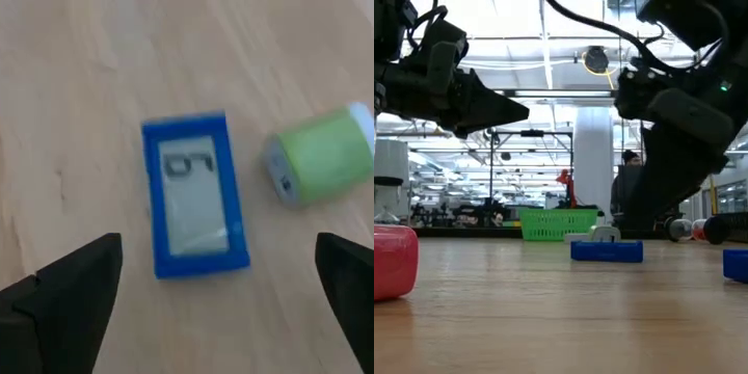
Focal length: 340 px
more distant of the small display at x=194, y=197 / the surface at x=119, y=99	The surface at x=119, y=99.
distance camera to the surface at x=154, y=213	13 centimetres.
measured depth of the green-and-white plug adapter at x=329, y=154	12 centimetres.
the surface at x=315, y=313 depth estimate	13 centimetres.
